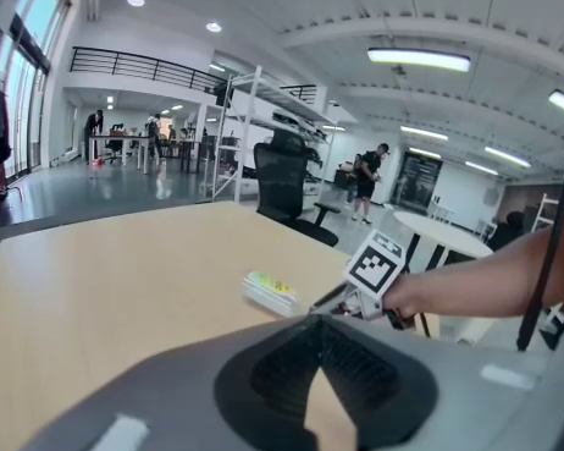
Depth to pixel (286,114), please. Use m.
Somewhere near 2.24m.
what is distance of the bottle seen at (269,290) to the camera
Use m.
I'd say 0.35m.
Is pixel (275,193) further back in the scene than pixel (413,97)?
No
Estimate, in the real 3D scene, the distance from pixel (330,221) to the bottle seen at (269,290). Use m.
Around 2.98m, point to point.
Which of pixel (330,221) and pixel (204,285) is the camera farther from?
Pixel (330,221) is further away.
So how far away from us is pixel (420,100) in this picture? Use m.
About 2.28m from the camera.
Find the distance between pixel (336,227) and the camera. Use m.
About 2.94m from the camera.
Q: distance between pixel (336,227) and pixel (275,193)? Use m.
~1.93m
